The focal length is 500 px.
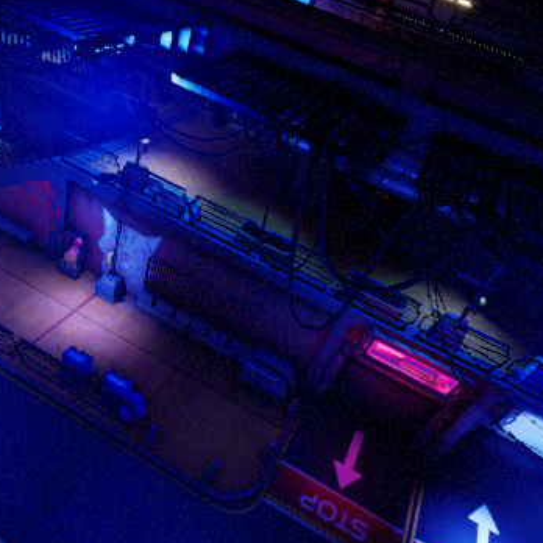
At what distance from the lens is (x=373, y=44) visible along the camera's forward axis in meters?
11.3

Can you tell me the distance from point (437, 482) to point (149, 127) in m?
20.7

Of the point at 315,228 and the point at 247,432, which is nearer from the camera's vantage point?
the point at 247,432

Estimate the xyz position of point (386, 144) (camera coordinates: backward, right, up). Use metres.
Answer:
(-6.99, 1.42, 1.59)

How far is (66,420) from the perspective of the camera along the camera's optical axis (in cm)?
1582

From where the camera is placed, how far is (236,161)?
83.8 ft

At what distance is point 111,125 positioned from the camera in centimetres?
2553

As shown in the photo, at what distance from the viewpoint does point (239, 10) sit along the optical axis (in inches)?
409

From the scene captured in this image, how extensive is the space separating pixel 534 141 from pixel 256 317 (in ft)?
41.2

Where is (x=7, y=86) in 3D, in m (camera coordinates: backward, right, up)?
(-26.79, -14.50, 10.00)

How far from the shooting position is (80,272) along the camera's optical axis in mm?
21363

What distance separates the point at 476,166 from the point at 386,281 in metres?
13.6

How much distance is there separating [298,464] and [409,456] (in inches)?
192

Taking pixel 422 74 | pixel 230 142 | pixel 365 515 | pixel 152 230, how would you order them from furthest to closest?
pixel 230 142 > pixel 152 230 > pixel 365 515 > pixel 422 74

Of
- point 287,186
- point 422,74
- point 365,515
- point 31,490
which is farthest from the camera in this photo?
point 287,186

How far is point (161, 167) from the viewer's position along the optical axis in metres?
22.6

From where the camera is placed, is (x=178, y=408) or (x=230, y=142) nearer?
(x=178, y=408)

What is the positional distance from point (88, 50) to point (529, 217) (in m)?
7.45

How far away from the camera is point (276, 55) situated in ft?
27.7

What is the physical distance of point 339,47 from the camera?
10.1 metres

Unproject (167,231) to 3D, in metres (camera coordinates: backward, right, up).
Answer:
(-19.49, -4.15, 1.50)

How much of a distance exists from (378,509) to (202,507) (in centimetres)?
640
